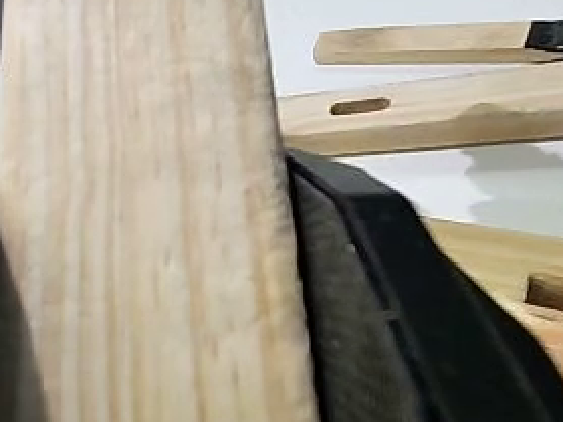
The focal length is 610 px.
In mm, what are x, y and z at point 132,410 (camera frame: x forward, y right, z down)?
(72, -18, 23)

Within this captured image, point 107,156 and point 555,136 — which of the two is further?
point 555,136

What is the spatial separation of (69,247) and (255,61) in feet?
0.120

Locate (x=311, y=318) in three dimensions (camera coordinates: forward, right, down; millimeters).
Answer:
(78, 3, 13)

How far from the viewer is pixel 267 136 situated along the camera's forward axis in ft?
0.271

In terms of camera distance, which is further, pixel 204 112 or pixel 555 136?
pixel 555 136

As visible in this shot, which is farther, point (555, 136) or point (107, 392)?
point (555, 136)

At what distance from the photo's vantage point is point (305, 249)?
0.263 feet

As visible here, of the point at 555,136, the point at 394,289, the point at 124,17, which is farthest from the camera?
the point at 555,136

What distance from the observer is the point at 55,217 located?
0.078 meters

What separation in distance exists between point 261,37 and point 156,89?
17mm

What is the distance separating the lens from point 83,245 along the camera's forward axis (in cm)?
7.7

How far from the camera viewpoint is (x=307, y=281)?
0.080 m

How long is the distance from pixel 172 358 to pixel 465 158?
10.71 inches

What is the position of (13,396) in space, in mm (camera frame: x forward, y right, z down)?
(71, -32, 22)

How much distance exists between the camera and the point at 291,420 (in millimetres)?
73

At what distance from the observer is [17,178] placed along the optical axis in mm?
79

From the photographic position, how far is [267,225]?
3.10 inches

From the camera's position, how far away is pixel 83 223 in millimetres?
78

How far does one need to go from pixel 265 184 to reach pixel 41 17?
4.4 cm

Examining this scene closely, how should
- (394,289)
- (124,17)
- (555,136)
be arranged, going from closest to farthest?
(394,289)
(124,17)
(555,136)
